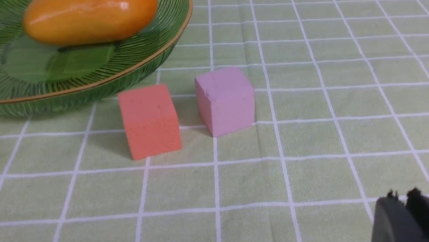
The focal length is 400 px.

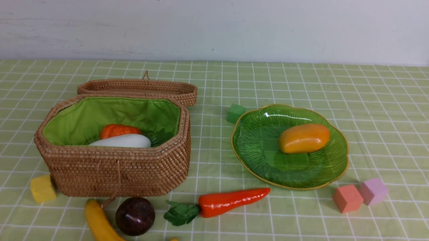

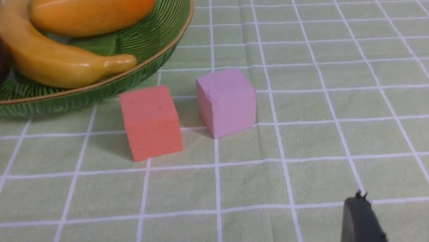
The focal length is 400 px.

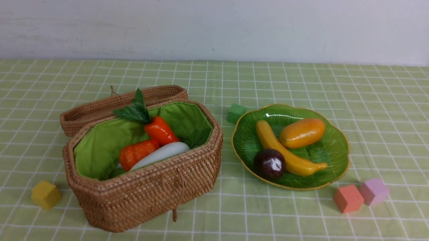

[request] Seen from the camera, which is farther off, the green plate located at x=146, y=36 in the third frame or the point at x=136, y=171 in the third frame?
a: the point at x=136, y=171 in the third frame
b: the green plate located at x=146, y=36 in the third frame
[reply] b
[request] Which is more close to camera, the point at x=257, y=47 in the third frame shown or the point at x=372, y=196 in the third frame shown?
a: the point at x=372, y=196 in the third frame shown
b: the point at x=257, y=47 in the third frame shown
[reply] a
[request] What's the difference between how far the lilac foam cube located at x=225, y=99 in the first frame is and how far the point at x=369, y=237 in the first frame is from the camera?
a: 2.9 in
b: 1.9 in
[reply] b
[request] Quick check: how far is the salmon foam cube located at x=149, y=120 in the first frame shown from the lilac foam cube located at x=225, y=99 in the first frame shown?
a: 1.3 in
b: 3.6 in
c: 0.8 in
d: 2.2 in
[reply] d
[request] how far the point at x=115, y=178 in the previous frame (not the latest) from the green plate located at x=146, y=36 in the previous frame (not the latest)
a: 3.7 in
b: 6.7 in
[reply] b
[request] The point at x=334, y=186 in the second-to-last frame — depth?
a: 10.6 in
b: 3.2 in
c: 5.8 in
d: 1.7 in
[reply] a
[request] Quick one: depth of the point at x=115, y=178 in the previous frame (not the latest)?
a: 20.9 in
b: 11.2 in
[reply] b
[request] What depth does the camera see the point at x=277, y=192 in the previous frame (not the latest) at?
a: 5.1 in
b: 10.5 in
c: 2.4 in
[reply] b
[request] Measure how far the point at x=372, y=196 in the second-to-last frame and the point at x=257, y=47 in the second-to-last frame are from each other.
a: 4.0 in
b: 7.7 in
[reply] b
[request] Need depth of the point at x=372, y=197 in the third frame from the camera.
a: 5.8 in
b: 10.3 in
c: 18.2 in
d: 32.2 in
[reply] b
